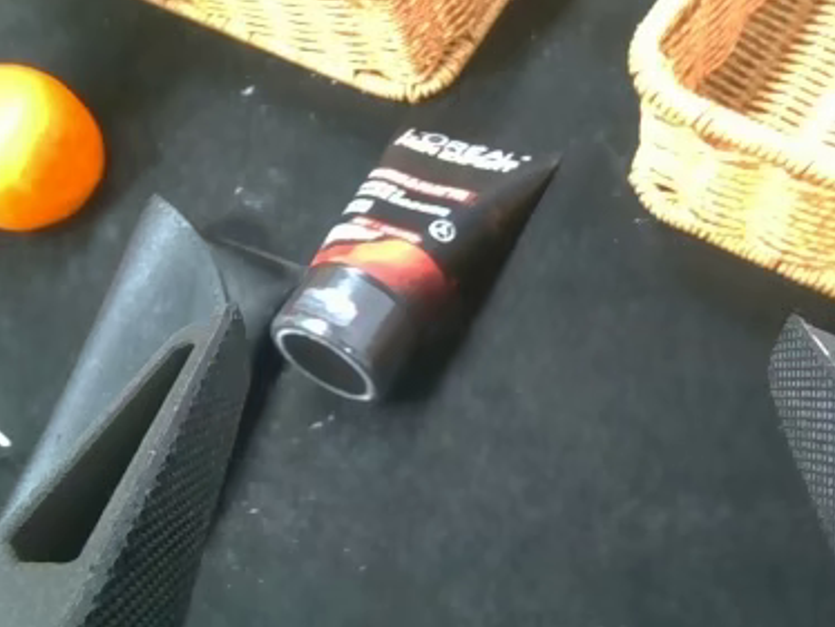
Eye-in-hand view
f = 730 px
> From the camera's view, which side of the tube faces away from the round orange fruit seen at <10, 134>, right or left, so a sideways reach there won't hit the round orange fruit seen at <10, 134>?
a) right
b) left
a
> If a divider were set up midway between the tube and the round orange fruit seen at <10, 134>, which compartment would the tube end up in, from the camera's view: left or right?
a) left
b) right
b
